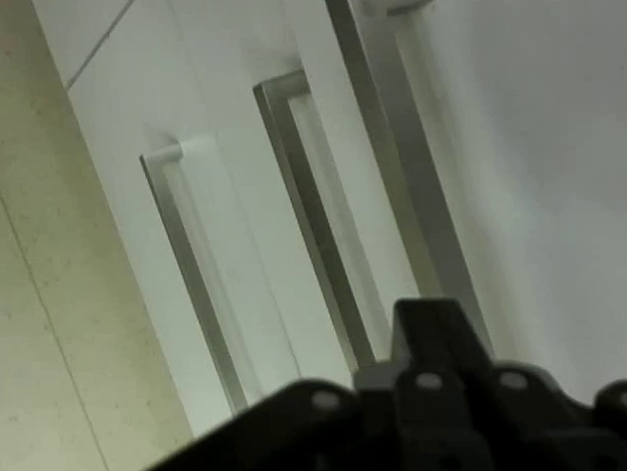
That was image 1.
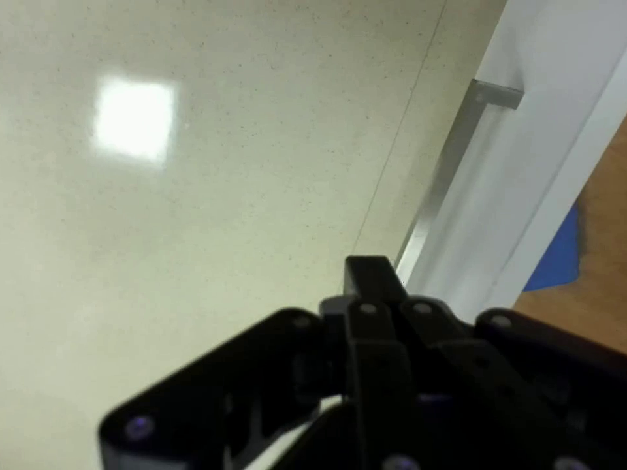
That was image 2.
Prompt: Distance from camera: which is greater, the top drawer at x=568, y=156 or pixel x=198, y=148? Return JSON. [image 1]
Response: {"answer": "pixel x=198, y=148"}

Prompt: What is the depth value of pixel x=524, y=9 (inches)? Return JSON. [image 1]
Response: {"answer_in": 10.5}

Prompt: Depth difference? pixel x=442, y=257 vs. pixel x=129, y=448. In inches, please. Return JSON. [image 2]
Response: {"answer_in": 12.6}

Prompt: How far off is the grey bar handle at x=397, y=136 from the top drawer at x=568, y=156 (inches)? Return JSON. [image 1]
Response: {"answer_in": 2.5}

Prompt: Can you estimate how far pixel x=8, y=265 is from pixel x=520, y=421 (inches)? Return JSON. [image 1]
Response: {"answer_in": 33.3}

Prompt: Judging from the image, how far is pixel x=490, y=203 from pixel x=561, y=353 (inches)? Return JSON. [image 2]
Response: {"answer_in": 10.0}

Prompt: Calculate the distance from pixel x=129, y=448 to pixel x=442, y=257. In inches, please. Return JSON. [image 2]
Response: {"answer_in": 13.7}

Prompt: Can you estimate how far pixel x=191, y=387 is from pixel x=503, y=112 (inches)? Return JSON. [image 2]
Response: {"answer_in": 13.3}

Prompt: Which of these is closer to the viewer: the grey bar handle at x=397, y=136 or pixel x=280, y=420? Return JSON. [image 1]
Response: {"answer": "pixel x=280, y=420"}

